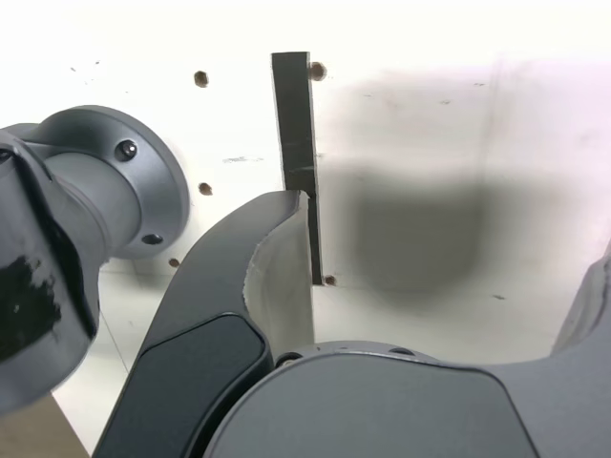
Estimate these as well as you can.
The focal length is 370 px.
From the surface at (531, 268), how far is the tabletop @ (430, 39)? Round it.
6 inches

How far is the surface at (410, 100) located from the surface at (596, 232)? Round it.
5 inches

In this image, is the tabletop @ (430, 39) over 3 inches away from the camera? True or false?
true

